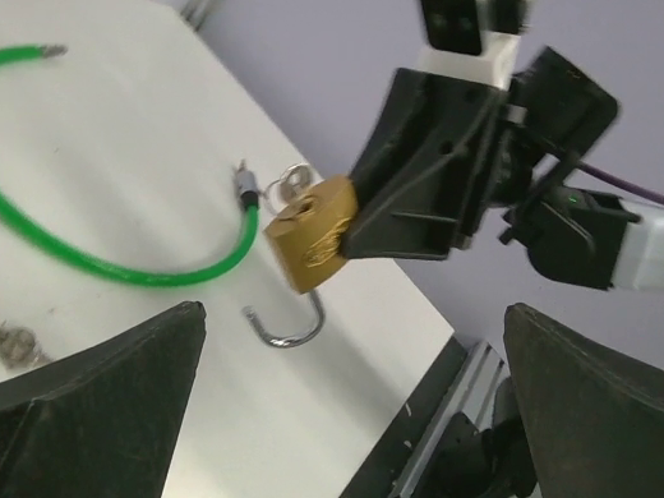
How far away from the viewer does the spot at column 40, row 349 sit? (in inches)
12.9

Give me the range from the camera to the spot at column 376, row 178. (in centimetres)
27.0

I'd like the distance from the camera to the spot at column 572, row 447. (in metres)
0.100

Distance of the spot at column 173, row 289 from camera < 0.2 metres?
nope

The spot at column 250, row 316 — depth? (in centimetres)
47.2

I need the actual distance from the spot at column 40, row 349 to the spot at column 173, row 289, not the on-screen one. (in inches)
4.8

